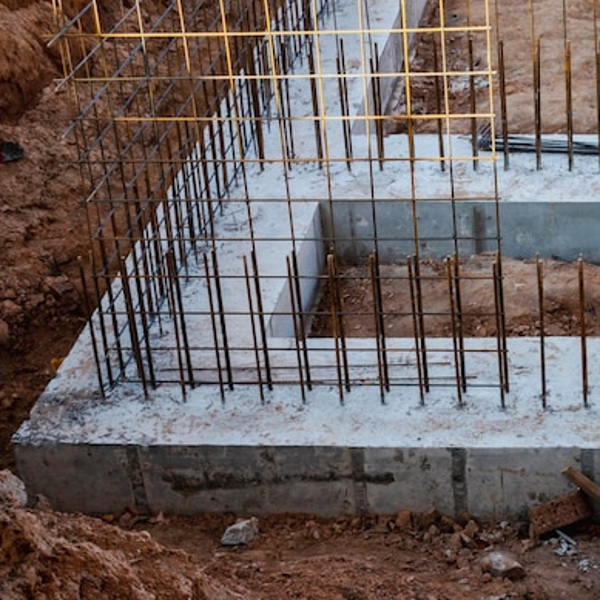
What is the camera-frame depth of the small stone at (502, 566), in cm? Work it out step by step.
Opposite edges: (479, 561), (525, 569)
Physical size across the line of sight ≈ 19.1 cm
Apparent size = sqrt((525 - 479)^2 + (569 - 561)^2) = 47 px
Focal length ≈ 1340 px
Depth = focal length * physical size / apparent size = 1340 * 19.1 / 47 = 544.6 cm
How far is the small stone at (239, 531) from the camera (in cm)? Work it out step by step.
Opposite edges: (221, 537), (258, 529)
Physical size across the line of sight ≈ 16.8 cm
Apparent size = sqrt((258 - 221)^2 + (537 - 529)^2) = 38 px
Depth = focal length * physical size / apparent size = 1340 * 16.8 / 38 = 592.4 cm
